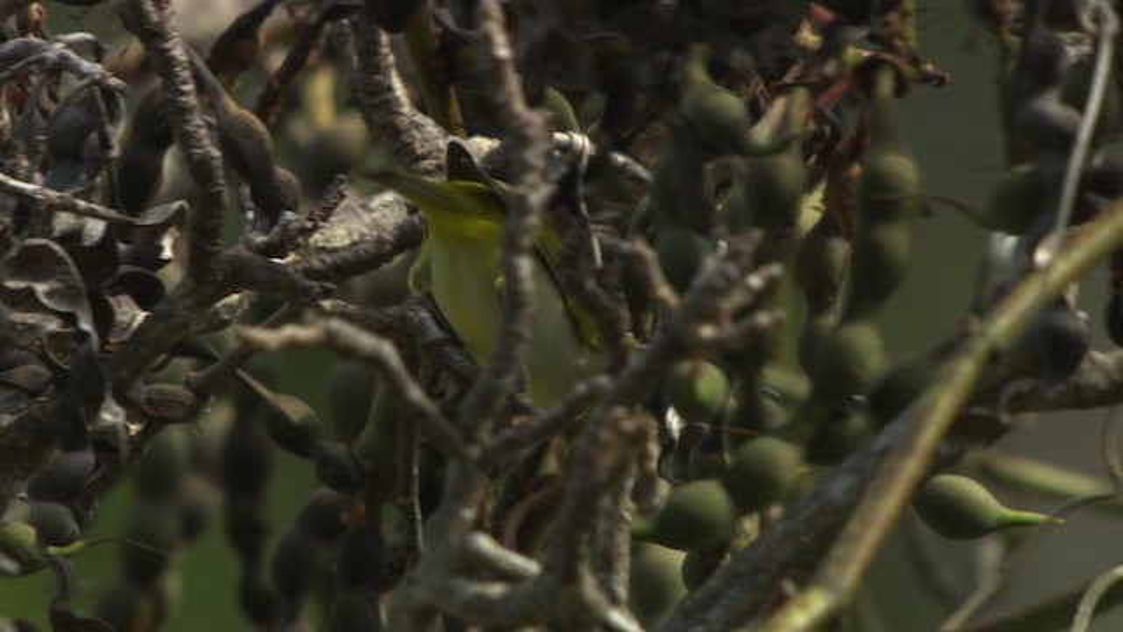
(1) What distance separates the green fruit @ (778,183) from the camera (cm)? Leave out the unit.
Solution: 84.7
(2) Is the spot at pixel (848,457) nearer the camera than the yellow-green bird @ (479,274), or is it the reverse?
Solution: spot at pixel (848,457)
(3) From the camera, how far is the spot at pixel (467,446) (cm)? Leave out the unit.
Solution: 66.7
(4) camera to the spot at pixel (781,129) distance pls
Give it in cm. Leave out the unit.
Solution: 87.5
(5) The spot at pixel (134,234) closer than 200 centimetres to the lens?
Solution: yes
